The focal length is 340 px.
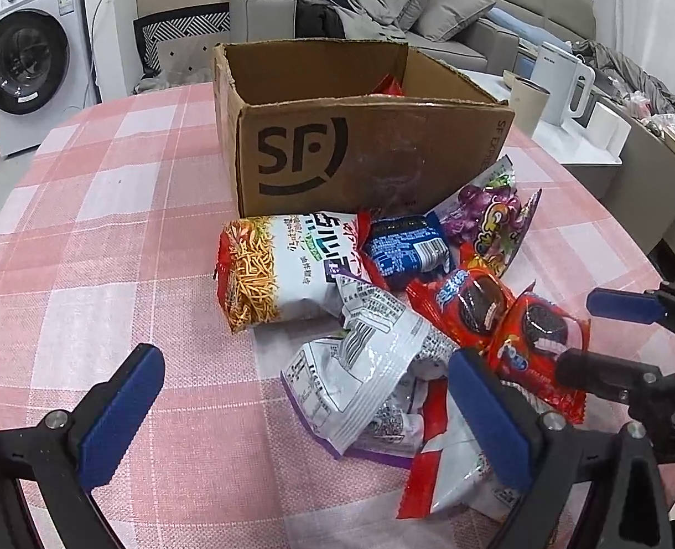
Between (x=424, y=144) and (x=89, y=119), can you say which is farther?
(x=89, y=119)

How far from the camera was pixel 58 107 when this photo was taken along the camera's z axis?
958 mm

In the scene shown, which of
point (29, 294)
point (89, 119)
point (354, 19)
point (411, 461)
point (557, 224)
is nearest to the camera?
point (411, 461)

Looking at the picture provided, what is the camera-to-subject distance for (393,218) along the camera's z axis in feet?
0.748

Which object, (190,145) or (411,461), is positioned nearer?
(411,461)

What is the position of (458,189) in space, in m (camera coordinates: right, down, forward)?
(0.097, -0.065, 0.253)

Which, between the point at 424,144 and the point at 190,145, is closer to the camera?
the point at 424,144

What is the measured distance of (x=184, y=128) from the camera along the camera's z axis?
33.3cm

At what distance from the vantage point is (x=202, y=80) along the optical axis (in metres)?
1.483

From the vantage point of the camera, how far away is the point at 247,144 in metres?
0.167

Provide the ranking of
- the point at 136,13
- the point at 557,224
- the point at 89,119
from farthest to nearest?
the point at 136,13 → the point at 89,119 → the point at 557,224

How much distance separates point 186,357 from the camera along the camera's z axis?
0.173 m

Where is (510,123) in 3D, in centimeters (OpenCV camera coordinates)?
(13.5, -11.1, 21.8)

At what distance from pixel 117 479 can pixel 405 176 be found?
0.253 metres

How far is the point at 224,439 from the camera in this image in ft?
0.488

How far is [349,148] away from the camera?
19.2 cm

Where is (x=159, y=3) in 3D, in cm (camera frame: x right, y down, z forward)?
(-92.4, -144.2, 119.8)

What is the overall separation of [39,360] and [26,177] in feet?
0.842

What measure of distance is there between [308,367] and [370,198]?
0.129 m

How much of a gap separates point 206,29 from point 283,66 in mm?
1742

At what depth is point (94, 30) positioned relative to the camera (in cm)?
83.2

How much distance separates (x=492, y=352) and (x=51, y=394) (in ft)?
0.805

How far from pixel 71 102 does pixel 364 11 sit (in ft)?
4.388
